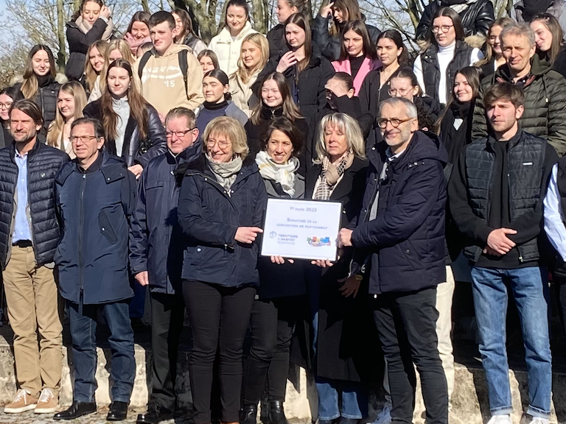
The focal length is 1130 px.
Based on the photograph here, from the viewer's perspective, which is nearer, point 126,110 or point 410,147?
point 410,147

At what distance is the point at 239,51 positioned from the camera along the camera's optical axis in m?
9.36

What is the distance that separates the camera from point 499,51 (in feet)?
24.9

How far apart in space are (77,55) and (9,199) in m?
2.52

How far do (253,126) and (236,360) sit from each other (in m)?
1.91

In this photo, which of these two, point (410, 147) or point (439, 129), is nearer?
point (410, 147)

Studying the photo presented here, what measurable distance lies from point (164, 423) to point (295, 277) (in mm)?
1428

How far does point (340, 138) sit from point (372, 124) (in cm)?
108

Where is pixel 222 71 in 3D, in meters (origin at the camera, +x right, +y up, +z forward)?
(-0.46, 1.07, 8.50)

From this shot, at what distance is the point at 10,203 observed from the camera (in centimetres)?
791

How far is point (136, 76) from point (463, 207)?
3.47 m

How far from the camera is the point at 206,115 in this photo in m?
8.27

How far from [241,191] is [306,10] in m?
2.55

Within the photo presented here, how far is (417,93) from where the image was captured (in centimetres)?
767

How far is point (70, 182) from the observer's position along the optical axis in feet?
25.1

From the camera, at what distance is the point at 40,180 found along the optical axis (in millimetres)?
7805

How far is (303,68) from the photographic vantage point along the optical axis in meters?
8.51

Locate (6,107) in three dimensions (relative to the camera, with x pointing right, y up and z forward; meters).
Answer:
(-2.18, 0.83, 8.84)

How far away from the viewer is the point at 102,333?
29.6ft

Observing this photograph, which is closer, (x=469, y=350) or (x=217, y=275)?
(x=217, y=275)

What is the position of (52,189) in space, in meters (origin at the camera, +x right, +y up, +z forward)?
(-1.60, 0.16, 7.80)
